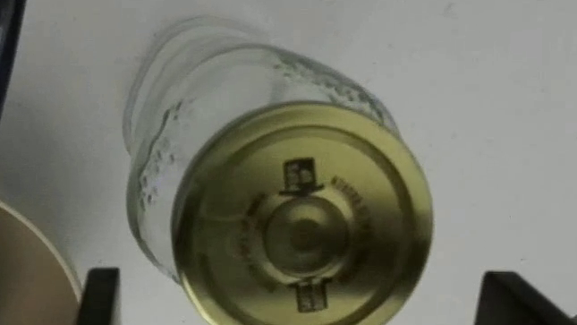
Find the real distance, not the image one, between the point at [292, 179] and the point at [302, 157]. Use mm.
Estimated: 6 mm.
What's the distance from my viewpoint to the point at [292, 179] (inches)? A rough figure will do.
Somewhere near 6 in.
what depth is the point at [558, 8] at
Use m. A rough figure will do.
0.36 m from the camera.
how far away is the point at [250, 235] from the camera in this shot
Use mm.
Its depth is about 161 mm.
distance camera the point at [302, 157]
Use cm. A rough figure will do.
That's 16 cm.
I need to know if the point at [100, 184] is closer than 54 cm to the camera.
Yes
